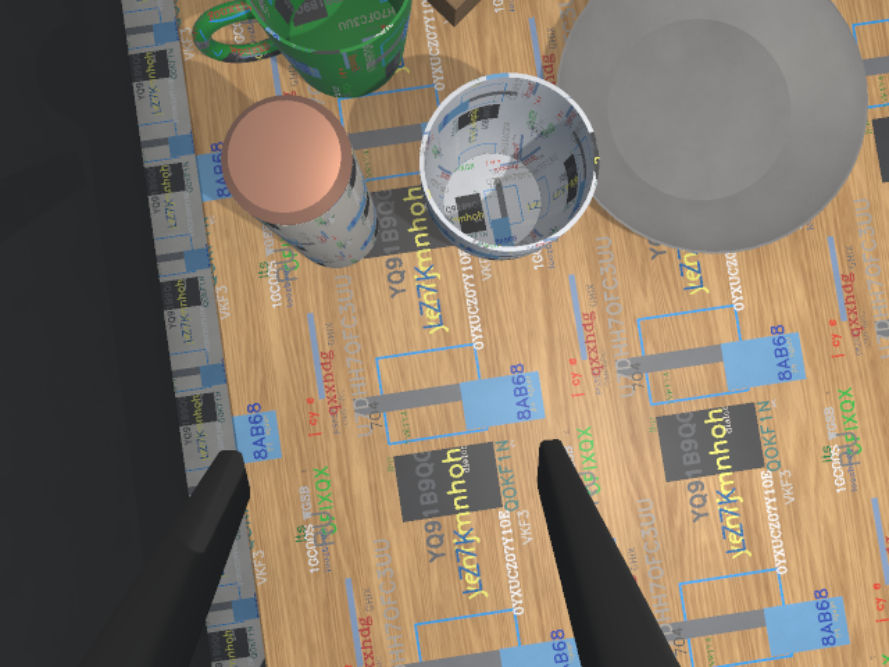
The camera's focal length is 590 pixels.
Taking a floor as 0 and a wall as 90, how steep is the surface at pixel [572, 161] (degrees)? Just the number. 85
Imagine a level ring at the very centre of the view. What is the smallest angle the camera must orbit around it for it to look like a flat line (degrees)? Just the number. 88
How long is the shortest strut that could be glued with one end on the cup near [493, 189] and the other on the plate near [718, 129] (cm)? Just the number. 1.3
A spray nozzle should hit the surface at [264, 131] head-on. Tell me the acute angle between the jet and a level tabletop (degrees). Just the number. 90
